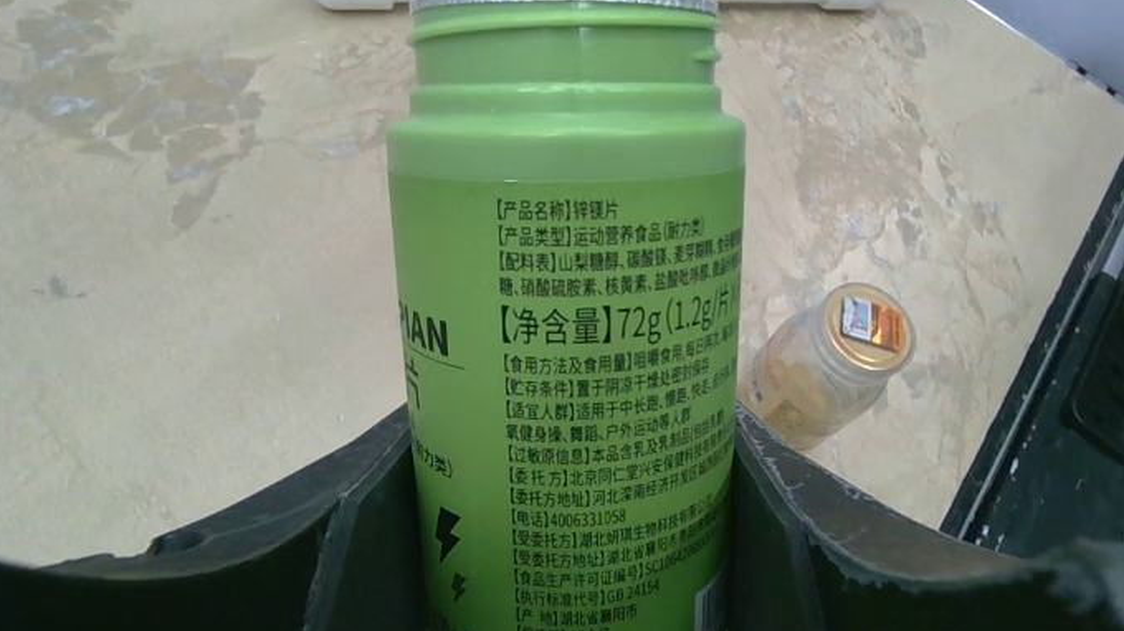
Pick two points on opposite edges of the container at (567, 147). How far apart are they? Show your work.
Physical span ~ 4.5 cm
Opposite edges: (402, 330), (738, 330)
Span in pixels = 738 - 402 = 336 px
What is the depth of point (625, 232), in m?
0.082
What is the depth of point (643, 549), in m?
0.094
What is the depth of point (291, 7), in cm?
42.3
